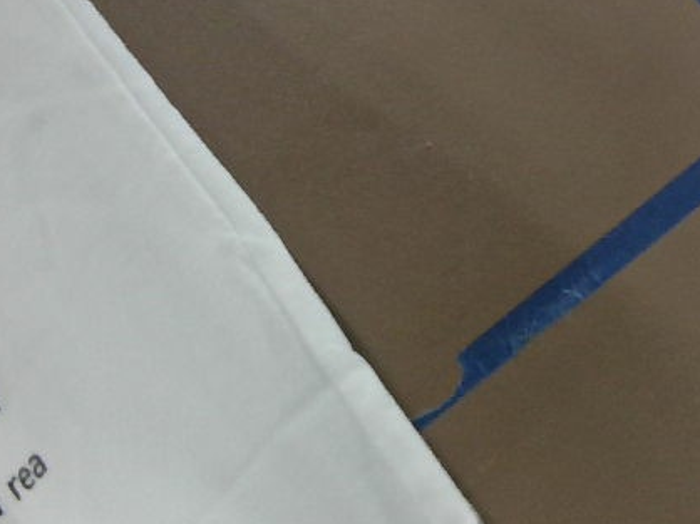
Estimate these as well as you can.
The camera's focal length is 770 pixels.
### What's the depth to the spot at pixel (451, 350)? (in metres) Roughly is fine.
about 0.22 m

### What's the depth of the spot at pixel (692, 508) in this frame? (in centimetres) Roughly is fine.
about 21 cm

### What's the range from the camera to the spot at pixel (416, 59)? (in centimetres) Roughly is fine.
about 22 cm

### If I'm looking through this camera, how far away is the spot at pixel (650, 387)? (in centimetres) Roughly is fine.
about 21 cm

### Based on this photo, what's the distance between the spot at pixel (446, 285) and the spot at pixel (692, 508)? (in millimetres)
about 90 mm

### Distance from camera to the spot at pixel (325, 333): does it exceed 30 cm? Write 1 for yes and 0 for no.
0

